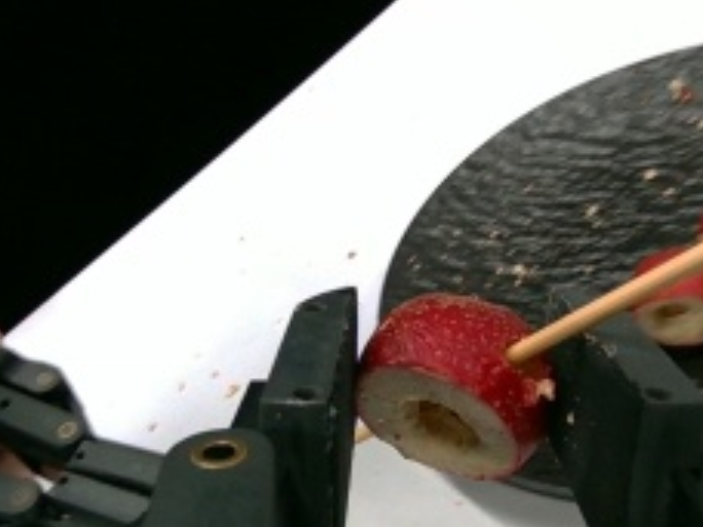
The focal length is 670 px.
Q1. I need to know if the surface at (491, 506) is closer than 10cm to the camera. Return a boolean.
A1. False

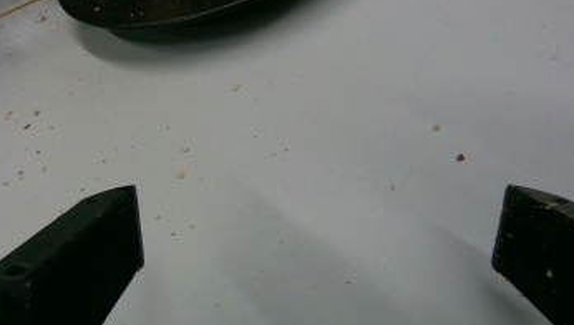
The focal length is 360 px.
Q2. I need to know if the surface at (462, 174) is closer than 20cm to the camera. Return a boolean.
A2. True

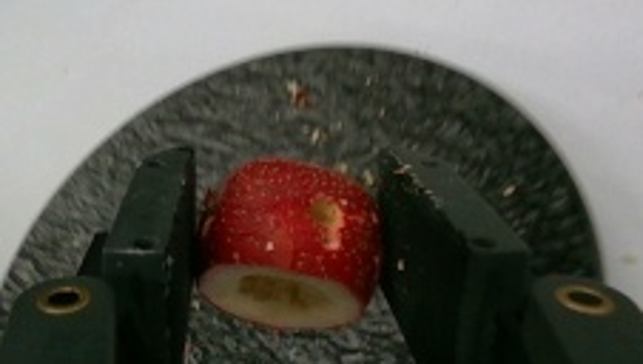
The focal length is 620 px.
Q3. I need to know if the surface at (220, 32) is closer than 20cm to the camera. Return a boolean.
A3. False

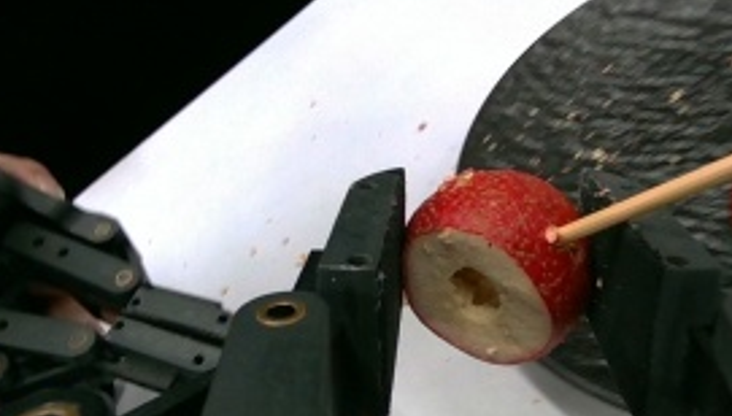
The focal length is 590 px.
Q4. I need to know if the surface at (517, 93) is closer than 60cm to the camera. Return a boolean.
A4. True

